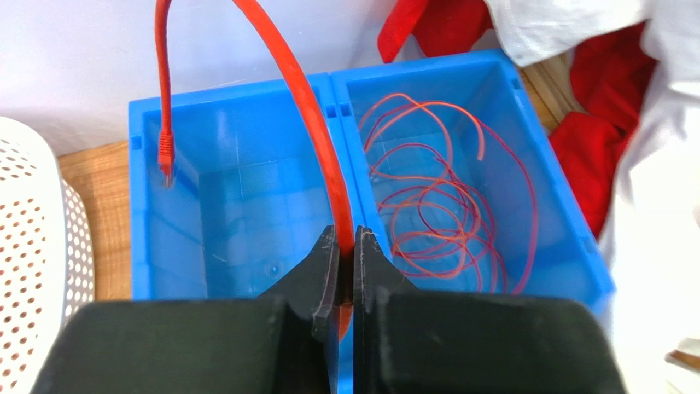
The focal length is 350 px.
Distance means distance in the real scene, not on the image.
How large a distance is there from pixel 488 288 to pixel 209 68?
1.076 feet

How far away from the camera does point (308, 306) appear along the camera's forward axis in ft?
0.23

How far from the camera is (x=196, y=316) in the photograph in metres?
0.03

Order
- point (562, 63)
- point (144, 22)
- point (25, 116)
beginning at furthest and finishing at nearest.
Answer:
point (562, 63) → point (25, 116) → point (144, 22)

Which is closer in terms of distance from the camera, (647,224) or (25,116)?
(647,224)

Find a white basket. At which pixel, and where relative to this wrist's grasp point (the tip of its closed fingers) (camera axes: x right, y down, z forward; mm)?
(29, 246), offset (-289, 29, 170)

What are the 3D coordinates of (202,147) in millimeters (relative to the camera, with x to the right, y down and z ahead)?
(-126, -43, 310)

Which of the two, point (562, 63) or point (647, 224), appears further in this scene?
point (562, 63)

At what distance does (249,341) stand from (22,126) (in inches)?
13.74

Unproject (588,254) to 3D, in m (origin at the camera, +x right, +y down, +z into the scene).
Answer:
(0.165, 0.040, 0.237)

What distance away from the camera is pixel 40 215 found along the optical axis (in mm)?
330

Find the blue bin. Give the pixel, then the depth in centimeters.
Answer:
(141, 221), 22.7 centimeters

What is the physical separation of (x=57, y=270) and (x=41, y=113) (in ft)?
0.51

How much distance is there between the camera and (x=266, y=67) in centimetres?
33.8

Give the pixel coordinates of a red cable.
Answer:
[328, 164]

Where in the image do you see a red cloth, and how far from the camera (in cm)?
[591, 131], 31.7 cm

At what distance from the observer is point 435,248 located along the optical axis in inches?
13.46

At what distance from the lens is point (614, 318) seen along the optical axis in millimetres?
256

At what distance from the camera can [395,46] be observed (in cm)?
28.5

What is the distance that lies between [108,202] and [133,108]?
13.7cm

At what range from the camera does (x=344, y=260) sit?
0.12 metres
